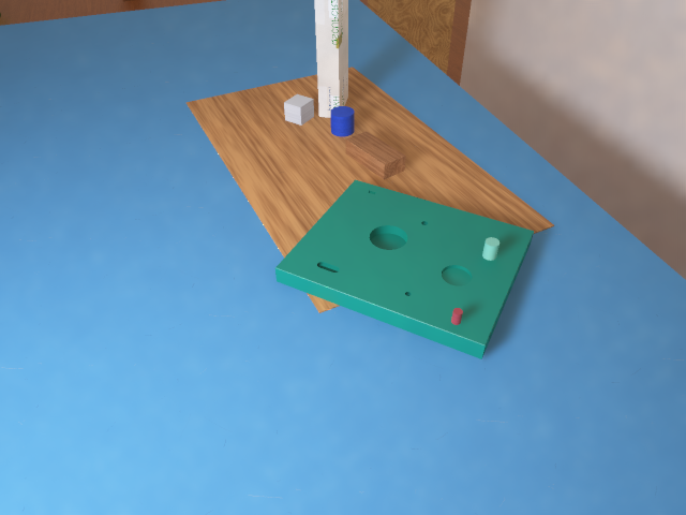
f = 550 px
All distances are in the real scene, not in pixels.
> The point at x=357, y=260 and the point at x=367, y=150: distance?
0.182 meters.
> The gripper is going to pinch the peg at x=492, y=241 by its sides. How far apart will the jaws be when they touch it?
0.012 meters.
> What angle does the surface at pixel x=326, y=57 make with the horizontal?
90°.
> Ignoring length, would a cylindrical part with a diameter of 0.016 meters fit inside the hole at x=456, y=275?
Yes.
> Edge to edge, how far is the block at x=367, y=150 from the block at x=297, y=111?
0.091 meters.
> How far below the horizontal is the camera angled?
42°.
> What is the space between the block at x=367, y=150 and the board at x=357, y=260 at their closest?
0.036 meters.
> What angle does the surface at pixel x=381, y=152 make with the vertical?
90°.
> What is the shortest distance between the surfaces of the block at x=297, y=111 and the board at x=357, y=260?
0.164 meters.
